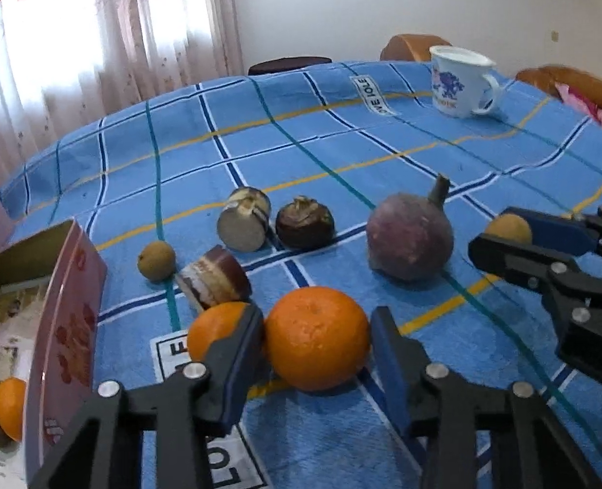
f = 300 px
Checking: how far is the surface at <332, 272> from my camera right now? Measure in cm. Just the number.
17.7
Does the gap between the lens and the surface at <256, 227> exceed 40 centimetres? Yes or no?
no
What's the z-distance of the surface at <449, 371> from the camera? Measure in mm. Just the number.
73
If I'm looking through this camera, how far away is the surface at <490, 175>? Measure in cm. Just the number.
23.6
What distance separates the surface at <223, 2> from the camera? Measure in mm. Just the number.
1662
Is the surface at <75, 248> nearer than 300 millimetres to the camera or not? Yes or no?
yes
